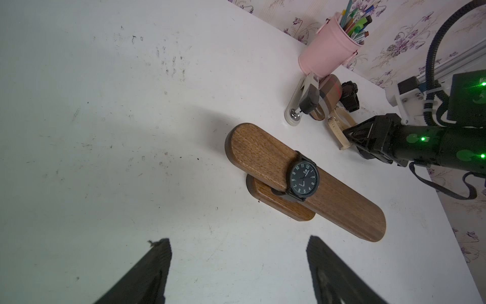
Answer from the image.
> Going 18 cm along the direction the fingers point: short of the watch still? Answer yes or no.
no
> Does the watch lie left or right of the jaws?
right
